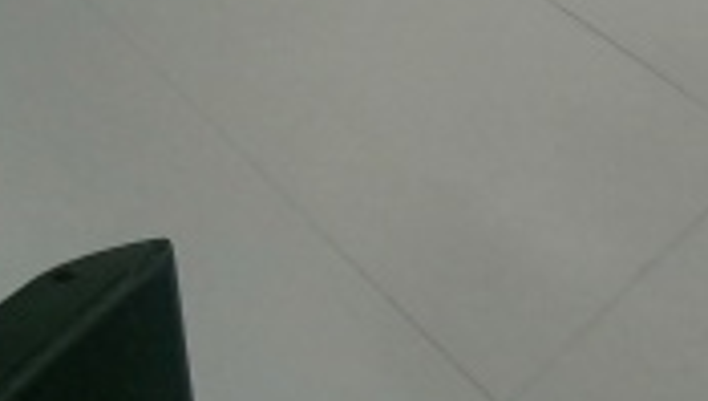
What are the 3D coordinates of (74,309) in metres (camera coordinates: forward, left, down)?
(0.080, 0.023, 0.009)

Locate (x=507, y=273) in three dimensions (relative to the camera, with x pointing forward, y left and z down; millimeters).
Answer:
(206, -37, 17)

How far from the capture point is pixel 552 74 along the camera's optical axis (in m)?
0.234

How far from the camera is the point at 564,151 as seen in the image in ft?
0.722

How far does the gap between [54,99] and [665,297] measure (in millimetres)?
181

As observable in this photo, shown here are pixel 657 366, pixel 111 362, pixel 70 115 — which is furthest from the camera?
pixel 70 115

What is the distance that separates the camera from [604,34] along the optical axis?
0.778 ft

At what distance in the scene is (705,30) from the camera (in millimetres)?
229

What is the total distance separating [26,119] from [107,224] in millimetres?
48

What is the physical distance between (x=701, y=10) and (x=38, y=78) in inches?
7.55

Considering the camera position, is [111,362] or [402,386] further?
[402,386]

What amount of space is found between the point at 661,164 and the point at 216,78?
12.7cm

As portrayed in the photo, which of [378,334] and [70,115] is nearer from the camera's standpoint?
[378,334]

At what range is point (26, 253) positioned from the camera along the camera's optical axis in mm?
246

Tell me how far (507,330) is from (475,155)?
0.050 meters

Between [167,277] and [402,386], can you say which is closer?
[167,277]

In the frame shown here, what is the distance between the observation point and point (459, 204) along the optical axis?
0.722 feet

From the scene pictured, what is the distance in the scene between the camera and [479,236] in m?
0.214

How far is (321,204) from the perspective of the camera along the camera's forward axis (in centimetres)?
23.1

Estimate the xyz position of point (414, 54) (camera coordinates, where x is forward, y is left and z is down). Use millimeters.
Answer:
(250, -18, -41)

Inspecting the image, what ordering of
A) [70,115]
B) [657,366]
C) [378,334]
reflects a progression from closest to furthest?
[657,366], [378,334], [70,115]

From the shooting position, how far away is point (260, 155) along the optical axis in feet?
0.800

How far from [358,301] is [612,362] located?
62mm
